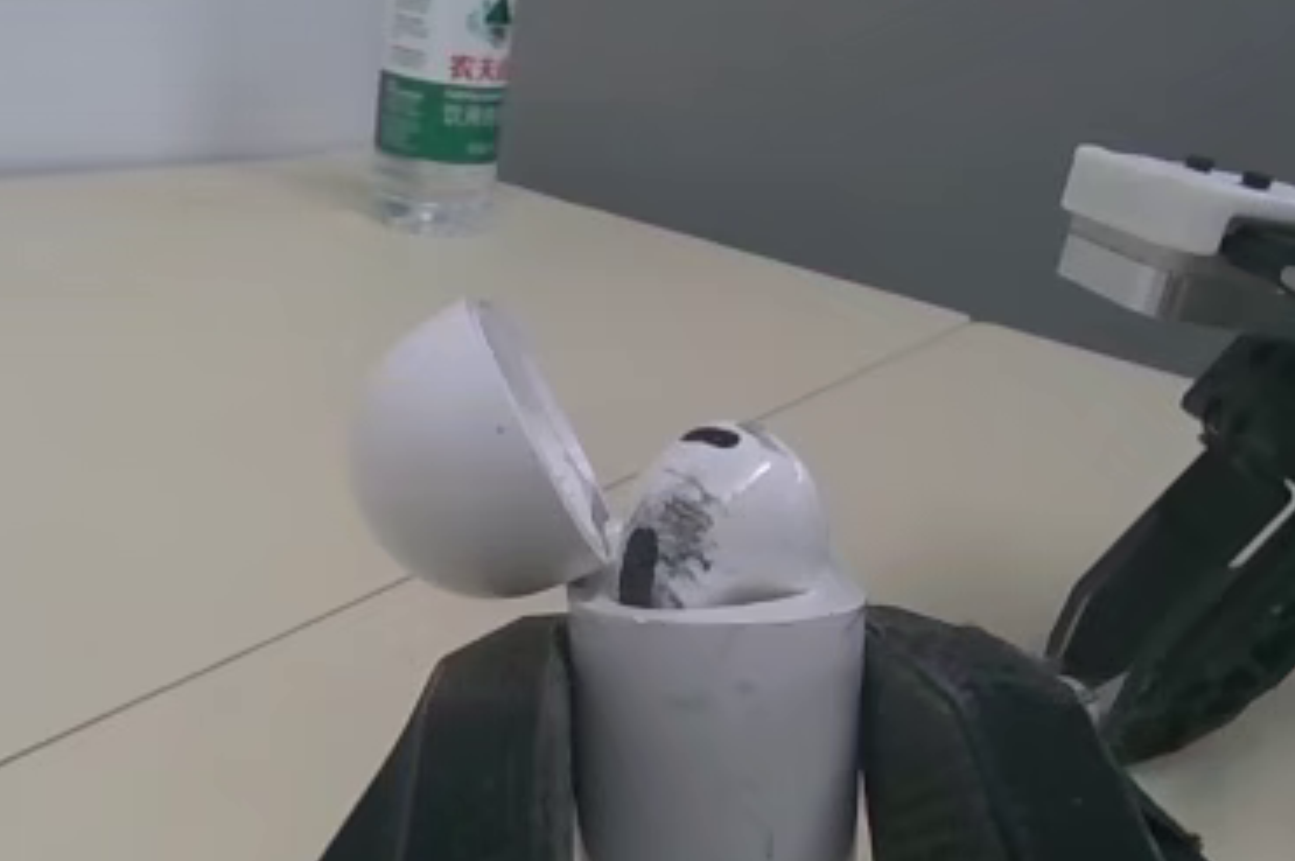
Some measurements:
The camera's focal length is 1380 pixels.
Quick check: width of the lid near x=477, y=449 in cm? 1.5 centimeters.
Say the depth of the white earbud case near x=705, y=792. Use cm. 8.7 centimeters.
